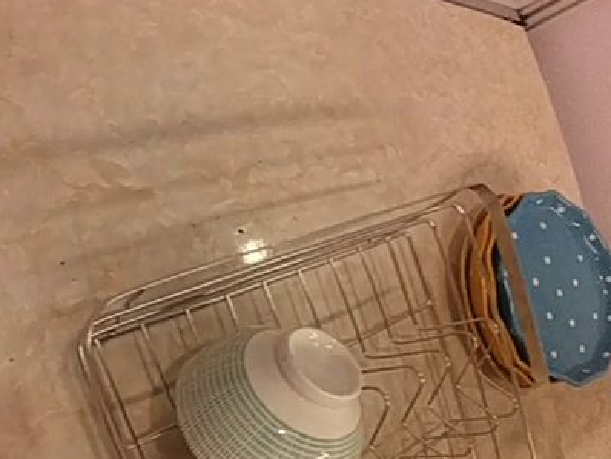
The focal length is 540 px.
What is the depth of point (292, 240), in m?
0.41
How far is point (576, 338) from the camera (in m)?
0.48
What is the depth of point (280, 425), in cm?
24.3
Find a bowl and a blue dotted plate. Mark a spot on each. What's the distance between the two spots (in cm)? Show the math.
Bowl: pixel (266, 399), depth ≈ 24.8 cm
Blue dotted plate: pixel (567, 261), depth ≈ 50.4 cm
Offset across the image ≈ 31.5 cm
Depth offset = 50.4 − 24.8 = 25.6 cm
Total distance = √(offset across the image² + depth offset²) = √(31.5² + 25.6²) = 40.6 cm
